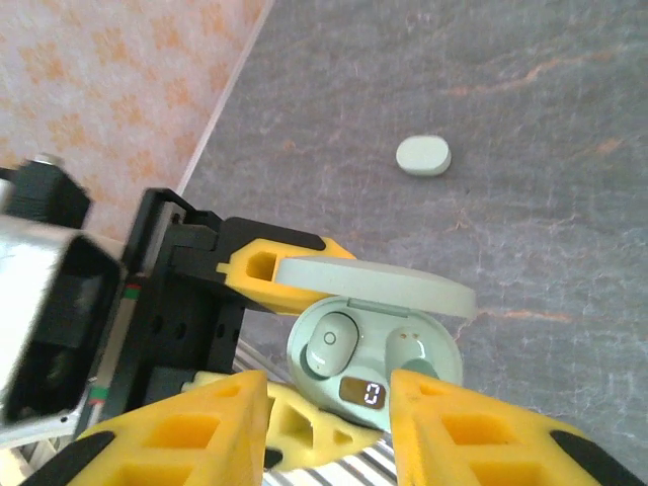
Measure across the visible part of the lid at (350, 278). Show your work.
Actual span ≈ 5.5 cm
Opposite edges: (278, 266), (475, 299)
Apparent span = √((475 - 278)² + (299 - 266)²) = 200 px
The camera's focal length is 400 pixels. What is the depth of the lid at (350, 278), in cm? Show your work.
Depth = focal length × actual span / apparent span = 400 × 5.5 / 200 = 11.0 cm
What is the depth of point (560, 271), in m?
0.365
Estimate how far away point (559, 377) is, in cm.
34.6
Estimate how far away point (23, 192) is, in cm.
9.4
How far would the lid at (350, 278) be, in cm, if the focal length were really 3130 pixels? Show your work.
Depth = focal length × actual span / apparent span = 3130 × 5.5 / 200 = 86.1 cm
